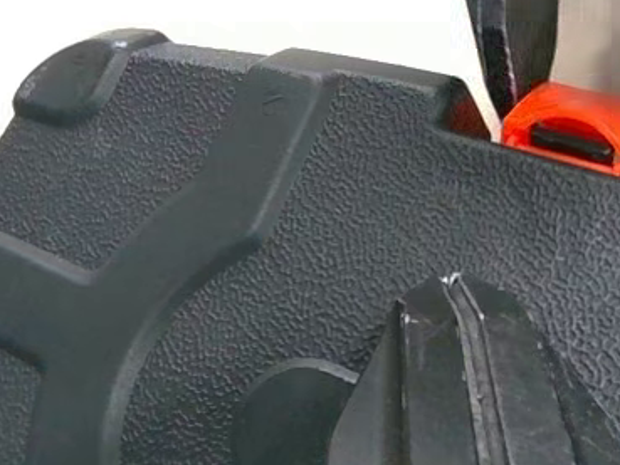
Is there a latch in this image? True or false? true
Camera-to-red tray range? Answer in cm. not in this picture
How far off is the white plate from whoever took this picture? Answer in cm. not in this picture
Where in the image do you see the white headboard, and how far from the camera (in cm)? not in view
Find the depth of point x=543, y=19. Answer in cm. around 15.0 cm
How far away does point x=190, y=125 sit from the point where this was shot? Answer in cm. around 15.6 cm
